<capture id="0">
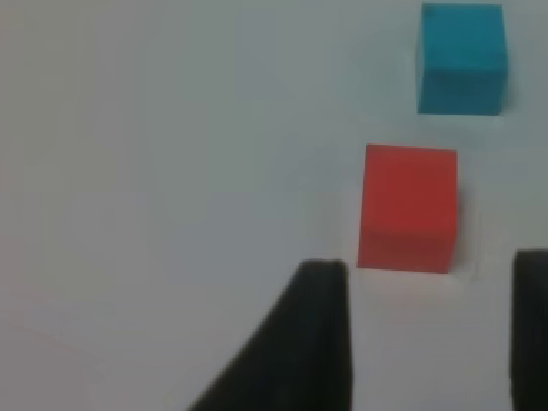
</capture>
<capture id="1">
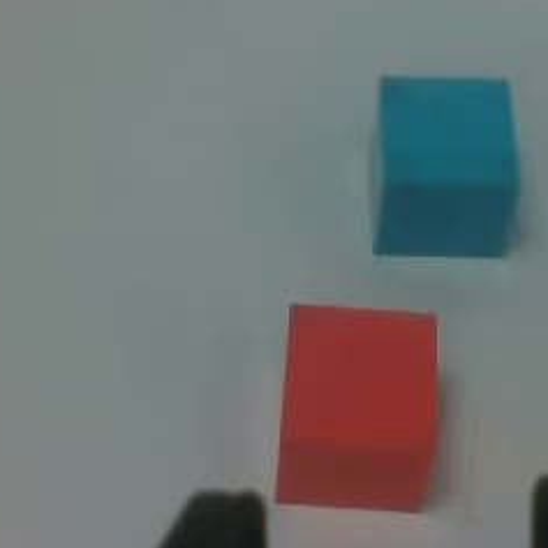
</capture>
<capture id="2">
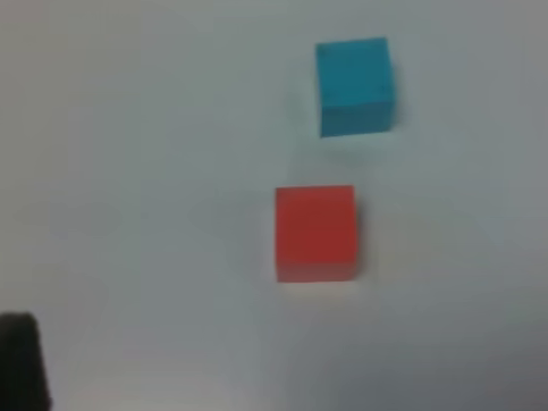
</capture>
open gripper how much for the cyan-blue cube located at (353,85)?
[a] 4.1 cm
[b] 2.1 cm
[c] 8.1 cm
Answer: a
